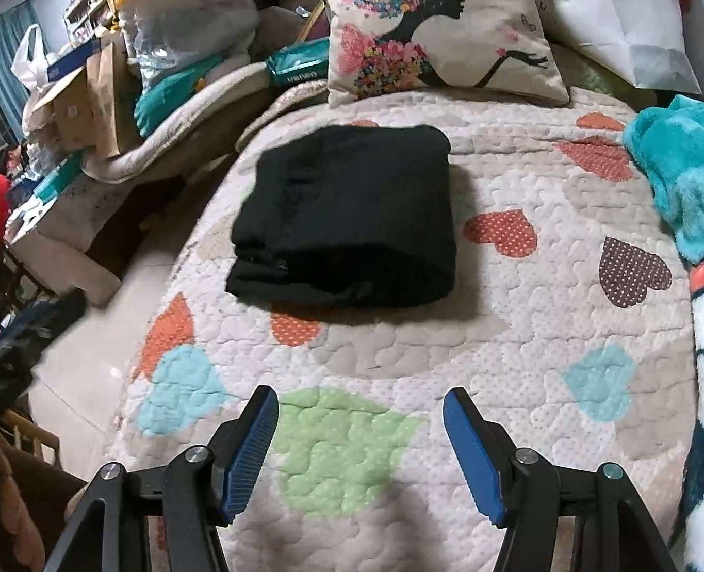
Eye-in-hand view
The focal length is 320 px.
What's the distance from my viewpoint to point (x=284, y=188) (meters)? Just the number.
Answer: 0.254
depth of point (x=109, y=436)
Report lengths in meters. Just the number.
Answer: 0.213
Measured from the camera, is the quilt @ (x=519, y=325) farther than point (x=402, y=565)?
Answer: yes
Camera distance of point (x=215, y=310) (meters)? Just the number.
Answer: 0.255
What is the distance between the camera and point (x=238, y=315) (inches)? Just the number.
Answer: 9.7
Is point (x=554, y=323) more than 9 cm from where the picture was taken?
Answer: yes
